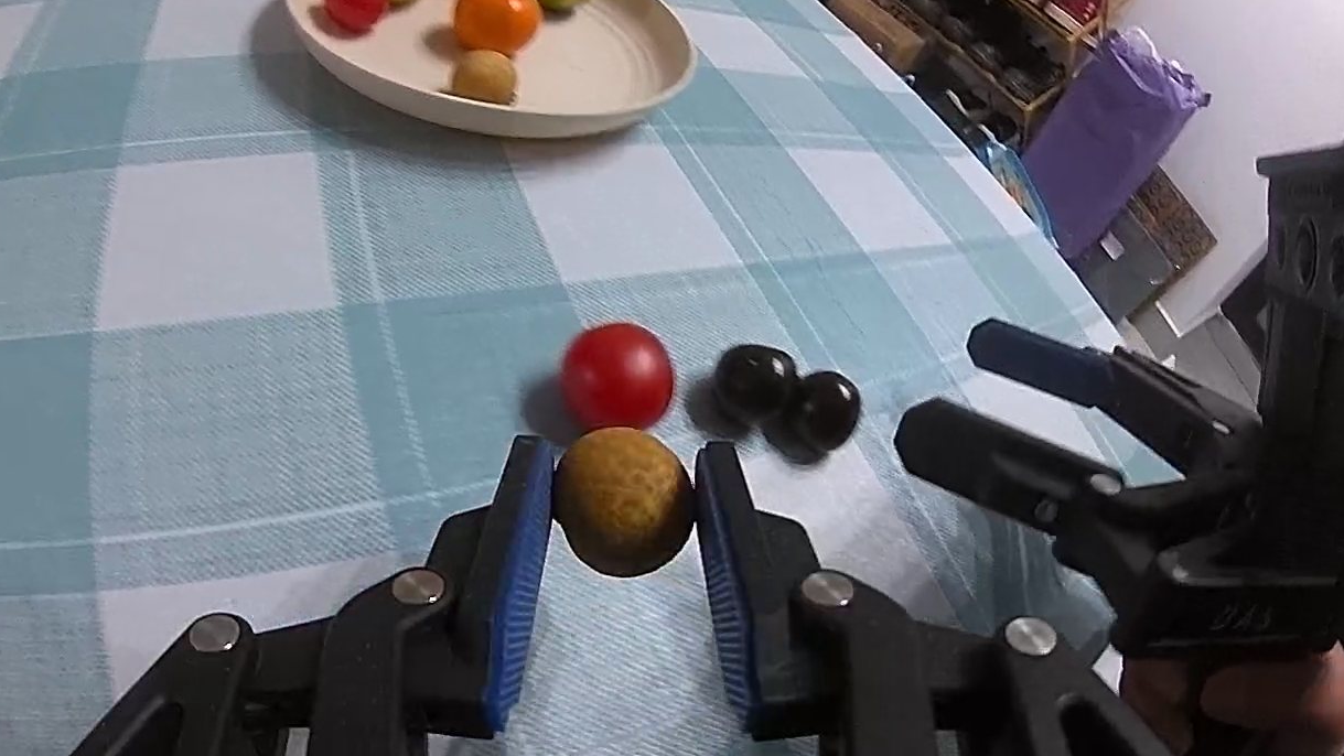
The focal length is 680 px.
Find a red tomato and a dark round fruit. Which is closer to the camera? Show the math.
Red tomato: at (614, 365), depth ≈ 20.2 cm
Dark round fruit: at (754, 380), depth ≈ 22.7 cm
Compare the depths: 20.2 < 22.7
Closer: red tomato
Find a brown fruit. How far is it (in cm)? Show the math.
Location: (620, 499)
Opposite edges: (564, 531), (684, 469)
Apparent size = √((684 - 564)² + (531 - 469)²) = 135 px
Actual size ≈ 2.4 cm
Distance from the camera = focal length × actual size / apparent size = 680 × 2.4 / 135 = 12.1 cm
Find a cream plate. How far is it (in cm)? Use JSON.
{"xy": [608, 62], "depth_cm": 38.0}
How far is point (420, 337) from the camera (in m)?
0.219
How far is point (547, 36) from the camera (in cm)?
37.9
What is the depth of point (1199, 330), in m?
1.603
